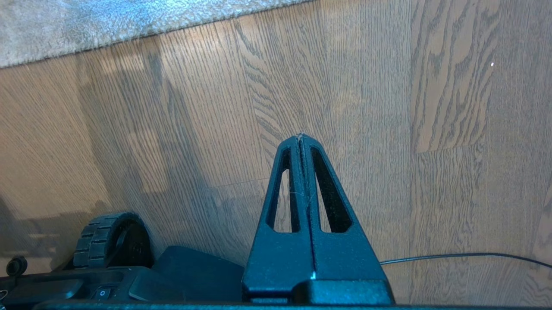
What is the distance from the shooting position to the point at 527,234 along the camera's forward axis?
55.8 centimetres

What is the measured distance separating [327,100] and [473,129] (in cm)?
25.4

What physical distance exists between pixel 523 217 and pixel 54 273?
31.94 inches

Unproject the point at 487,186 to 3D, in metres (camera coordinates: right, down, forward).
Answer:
(0.388, 0.051, 0.508)

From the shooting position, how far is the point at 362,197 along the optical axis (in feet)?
1.70

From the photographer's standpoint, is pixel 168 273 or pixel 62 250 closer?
pixel 168 273

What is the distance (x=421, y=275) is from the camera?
1.973 ft

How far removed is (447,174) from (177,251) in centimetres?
51.9

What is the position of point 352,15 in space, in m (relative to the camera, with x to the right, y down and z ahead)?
(0.108, -0.205, 0.394)

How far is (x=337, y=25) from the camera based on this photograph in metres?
0.40

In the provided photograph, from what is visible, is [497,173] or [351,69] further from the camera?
[497,173]

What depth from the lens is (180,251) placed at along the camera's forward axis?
53.2cm

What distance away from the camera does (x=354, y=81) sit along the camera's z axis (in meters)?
0.43

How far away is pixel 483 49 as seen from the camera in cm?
41.2

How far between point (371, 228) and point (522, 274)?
1.199 ft

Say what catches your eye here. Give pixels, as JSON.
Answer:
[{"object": "thin black cable", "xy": [465, 254]}]

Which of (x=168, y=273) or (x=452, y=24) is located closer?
(x=452, y=24)

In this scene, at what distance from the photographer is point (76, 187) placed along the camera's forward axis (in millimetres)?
529
